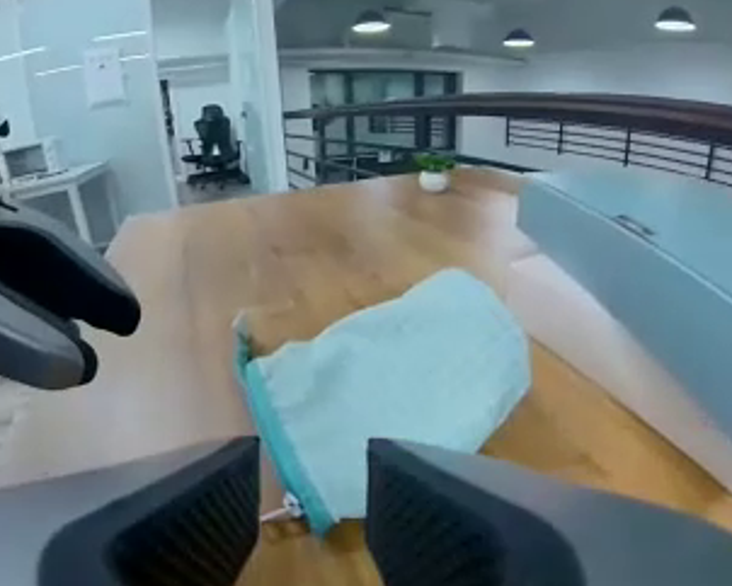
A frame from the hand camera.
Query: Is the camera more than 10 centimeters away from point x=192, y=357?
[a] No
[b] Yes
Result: [b] Yes
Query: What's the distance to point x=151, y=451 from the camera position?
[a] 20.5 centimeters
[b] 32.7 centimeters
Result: [a] 20.5 centimeters
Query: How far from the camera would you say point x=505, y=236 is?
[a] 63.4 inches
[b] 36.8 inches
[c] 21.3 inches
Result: [c] 21.3 inches
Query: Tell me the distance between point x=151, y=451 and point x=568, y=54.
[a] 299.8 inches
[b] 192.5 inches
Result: [a] 299.8 inches
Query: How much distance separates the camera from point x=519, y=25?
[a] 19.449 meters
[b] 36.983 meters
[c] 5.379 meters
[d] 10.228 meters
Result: [c] 5.379 meters
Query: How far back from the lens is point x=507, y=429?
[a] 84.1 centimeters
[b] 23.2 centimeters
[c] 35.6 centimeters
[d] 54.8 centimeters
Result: [b] 23.2 centimeters
